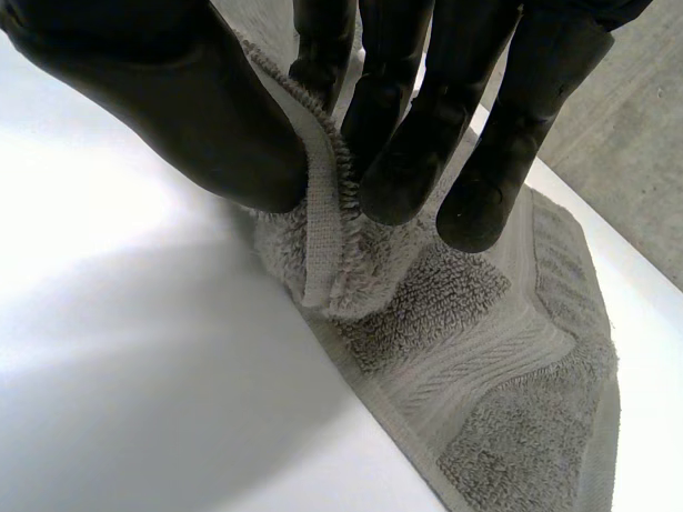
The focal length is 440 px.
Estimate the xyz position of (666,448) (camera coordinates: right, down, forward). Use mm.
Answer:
(186, 110, 252)

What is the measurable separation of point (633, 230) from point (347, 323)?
1.832ft

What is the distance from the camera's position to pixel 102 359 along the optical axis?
0.120 metres

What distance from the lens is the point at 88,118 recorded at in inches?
6.45

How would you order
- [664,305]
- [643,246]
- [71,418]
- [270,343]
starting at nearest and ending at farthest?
[71,418], [270,343], [664,305], [643,246]

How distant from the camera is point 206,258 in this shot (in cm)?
15.2

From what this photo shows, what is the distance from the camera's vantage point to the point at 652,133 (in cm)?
54.7

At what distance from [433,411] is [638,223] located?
542 mm

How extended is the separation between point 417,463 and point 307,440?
0.129 feet

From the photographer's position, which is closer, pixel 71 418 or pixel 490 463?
pixel 71 418

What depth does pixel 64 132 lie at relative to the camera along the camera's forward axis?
15.6 centimetres

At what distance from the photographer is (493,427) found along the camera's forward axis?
17.3cm

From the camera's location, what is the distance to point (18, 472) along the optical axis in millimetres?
99

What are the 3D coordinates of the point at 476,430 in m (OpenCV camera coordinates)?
(0.052, 0.067, 0.168)

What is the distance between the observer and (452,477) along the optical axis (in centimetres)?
14.8

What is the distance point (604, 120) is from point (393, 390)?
58.0cm

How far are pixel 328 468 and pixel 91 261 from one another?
0.316 feet

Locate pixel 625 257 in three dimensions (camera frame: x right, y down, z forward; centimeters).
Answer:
(33.2, 0.1, 51.3)

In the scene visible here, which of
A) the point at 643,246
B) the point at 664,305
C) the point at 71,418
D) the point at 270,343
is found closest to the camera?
the point at 71,418

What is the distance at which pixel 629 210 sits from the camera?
0.572 metres

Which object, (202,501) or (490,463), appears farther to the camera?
(490,463)

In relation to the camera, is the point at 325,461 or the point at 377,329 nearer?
the point at 325,461

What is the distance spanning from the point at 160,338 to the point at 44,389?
0.031 metres
